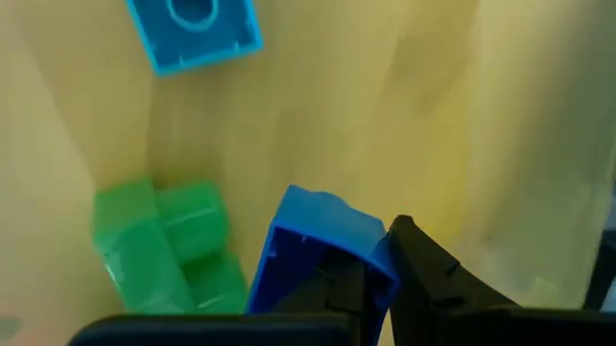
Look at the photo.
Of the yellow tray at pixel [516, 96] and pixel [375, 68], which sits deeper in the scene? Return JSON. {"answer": "yellow tray at pixel [516, 96]"}
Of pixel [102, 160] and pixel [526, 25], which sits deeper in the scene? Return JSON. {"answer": "pixel [526, 25]"}
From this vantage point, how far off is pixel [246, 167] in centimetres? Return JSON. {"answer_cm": 15.5}
